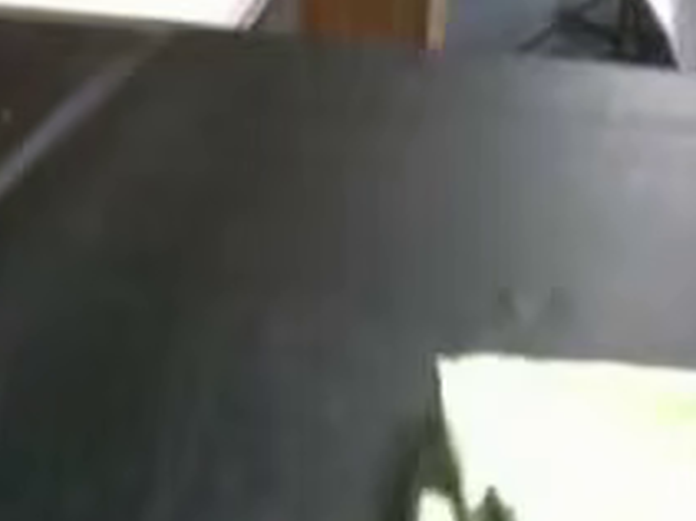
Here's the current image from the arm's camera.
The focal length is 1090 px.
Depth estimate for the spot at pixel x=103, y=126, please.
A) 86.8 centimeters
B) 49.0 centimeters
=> B
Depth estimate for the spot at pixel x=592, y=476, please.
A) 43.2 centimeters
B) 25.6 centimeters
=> B
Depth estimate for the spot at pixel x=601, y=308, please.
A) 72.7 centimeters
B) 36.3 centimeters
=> B
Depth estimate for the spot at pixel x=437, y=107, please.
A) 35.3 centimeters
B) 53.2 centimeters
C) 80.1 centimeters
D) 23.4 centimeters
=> B
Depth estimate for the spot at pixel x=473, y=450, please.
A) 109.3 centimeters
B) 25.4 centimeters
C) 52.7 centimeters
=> B
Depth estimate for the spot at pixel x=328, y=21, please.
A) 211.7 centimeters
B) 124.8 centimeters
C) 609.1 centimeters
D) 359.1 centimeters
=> B
